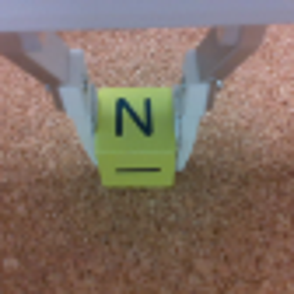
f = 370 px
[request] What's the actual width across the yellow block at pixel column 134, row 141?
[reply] Around 3.4 cm, I'd say.
